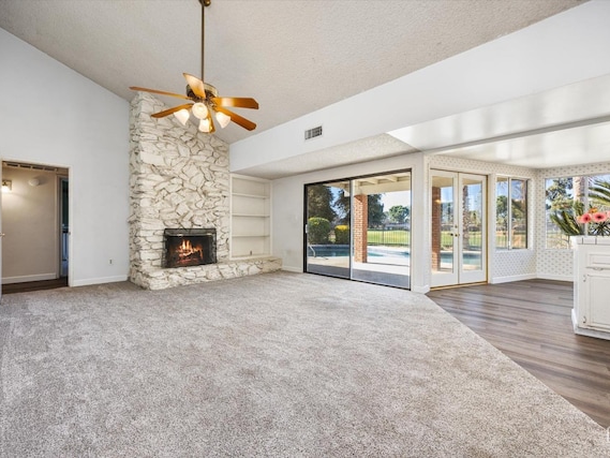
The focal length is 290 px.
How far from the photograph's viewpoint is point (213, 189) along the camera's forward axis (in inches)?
257

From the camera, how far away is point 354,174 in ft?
19.3

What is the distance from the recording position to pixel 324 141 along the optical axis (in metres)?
4.57

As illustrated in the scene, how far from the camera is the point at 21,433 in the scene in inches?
59.9

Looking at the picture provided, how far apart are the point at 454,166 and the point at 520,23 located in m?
2.87

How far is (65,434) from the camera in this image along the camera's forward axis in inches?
59.7

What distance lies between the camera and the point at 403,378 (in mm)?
2100

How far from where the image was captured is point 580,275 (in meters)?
3.04

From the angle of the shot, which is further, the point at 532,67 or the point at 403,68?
the point at 403,68

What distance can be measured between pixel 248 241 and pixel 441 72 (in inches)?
224

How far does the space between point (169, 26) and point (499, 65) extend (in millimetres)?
3966

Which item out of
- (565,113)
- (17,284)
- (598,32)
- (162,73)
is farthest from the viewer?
(17,284)

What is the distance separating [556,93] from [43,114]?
24.7 ft

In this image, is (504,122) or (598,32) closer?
(598,32)

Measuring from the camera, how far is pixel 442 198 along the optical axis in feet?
18.0

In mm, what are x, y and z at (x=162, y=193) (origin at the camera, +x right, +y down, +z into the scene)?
(-2828, -702, 5725)

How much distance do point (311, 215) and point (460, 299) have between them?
3.65 meters

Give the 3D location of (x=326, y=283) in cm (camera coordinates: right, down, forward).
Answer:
(42, 106, 560)

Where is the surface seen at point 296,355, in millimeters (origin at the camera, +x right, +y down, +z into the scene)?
(-73, 1086, 2475)

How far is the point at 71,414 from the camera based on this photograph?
1684 mm

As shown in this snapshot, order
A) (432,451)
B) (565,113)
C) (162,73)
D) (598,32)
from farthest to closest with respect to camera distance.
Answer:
(162,73) → (565,113) → (598,32) → (432,451)

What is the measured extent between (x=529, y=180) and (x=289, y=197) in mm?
5321

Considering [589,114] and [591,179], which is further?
[591,179]
